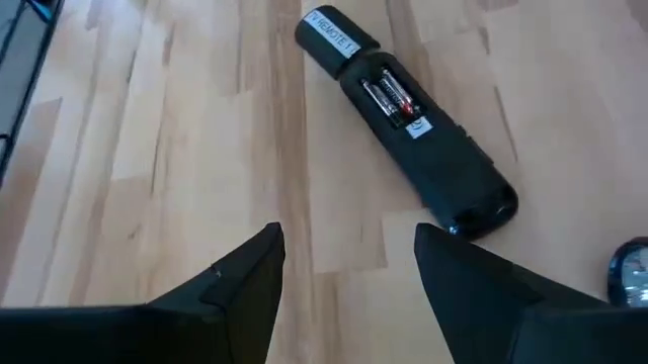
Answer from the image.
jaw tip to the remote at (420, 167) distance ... 9.0 cm
